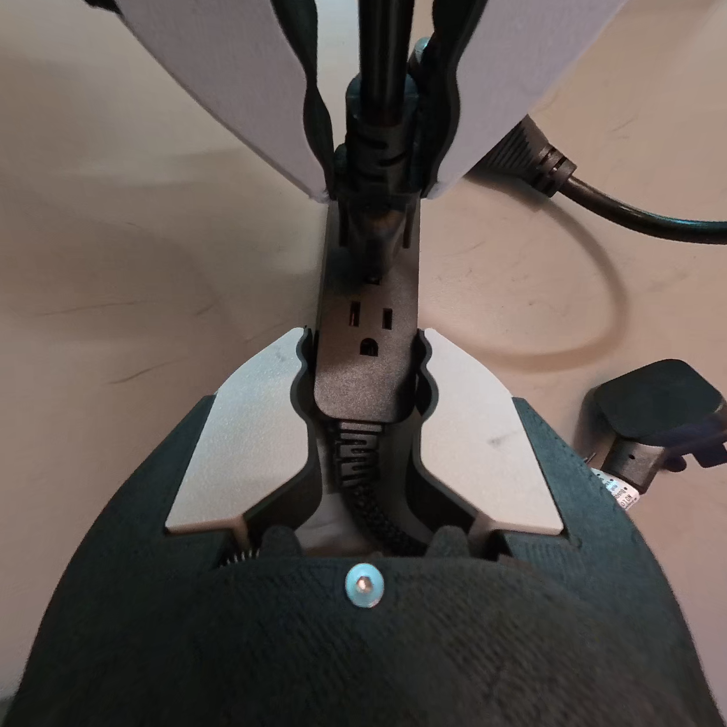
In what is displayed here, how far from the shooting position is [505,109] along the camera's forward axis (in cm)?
6.1

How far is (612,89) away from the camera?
0.632ft

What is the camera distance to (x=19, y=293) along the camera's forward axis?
0.478 feet

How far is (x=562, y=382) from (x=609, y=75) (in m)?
0.196

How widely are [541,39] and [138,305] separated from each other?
0.163 metres

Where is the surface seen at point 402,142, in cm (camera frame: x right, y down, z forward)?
(0.8, -4.8, 7.1)

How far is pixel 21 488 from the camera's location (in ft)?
0.423

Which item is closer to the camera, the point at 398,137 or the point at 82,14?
the point at 398,137

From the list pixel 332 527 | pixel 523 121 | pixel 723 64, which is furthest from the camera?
pixel 723 64

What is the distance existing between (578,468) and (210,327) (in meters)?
0.142

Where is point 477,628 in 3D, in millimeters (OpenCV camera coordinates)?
(16, 36, 47)

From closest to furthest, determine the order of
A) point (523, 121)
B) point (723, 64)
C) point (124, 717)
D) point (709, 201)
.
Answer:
1. point (124, 717)
2. point (523, 121)
3. point (709, 201)
4. point (723, 64)

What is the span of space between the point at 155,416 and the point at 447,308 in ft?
0.445

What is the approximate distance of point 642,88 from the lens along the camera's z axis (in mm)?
194

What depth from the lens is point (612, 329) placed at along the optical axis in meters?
0.158

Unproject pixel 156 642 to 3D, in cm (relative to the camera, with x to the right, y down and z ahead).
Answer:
(-2.8, 3.7, 4.5)

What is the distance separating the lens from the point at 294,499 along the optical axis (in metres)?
0.071

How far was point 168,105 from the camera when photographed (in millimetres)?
172

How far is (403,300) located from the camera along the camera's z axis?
13.2cm

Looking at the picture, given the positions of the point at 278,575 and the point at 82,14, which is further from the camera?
the point at 82,14

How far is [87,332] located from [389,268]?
0.436ft

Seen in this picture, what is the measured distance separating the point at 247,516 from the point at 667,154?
0.272 m
